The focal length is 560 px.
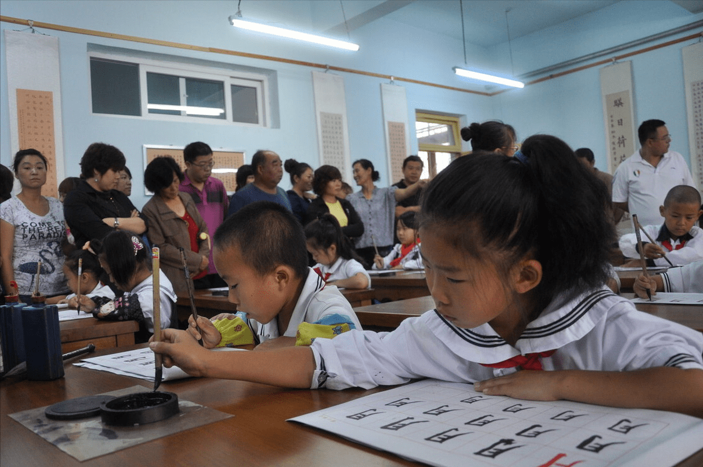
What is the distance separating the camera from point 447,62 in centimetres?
790

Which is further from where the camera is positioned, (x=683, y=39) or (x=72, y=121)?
(x=683, y=39)

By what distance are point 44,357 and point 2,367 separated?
11 cm

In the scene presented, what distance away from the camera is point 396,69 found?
23.5 feet

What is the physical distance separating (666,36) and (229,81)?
5.16m

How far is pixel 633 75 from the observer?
6945 mm

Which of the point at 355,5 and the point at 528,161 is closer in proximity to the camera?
the point at 528,161

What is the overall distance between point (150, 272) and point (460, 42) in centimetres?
697

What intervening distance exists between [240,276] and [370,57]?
614 cm

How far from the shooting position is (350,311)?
1.28m

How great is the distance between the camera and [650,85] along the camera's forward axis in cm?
677

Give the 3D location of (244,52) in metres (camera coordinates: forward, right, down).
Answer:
(5.63, -1.08, -1.83)

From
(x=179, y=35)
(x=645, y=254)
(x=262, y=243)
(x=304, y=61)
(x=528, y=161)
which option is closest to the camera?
(x=528, y=161)

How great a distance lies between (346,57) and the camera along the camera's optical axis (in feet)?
21.6

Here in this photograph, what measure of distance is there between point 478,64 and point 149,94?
17.0ft

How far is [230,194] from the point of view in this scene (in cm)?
545

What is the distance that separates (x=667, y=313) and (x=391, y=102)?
6.01m

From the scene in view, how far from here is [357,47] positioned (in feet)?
17.6

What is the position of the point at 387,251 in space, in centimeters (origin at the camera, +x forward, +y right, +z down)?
(485, 32, 15)

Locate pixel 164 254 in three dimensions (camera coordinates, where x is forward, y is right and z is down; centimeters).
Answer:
(322, -108, 12)

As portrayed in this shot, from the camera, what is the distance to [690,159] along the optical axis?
642 cm

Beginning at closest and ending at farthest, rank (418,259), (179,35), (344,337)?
(344,337), (418,259), (179,35)

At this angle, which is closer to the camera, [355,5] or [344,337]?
[344,337]
